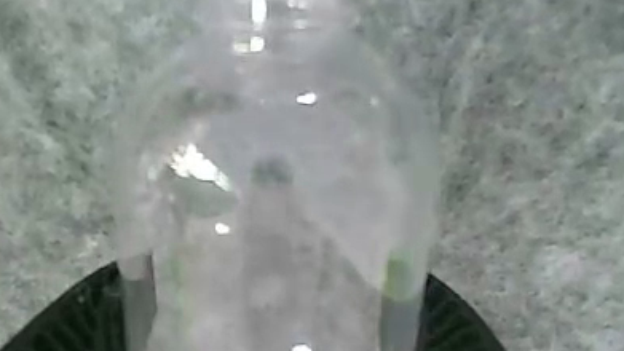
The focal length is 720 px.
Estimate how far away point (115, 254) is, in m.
0.13
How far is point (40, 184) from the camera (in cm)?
12.8
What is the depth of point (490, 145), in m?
0.12
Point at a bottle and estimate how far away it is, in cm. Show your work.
Pixel: (275, 212)
Edges: (117, 225), (434, 225)
Apparent span = 434 − 117 = 317 px
Physical span ≈ 5.5 cm
Distance from the camera = focal length × physical span ÷ apparent span = 720 × 5.5 ÷ 317 = 12.5 cm
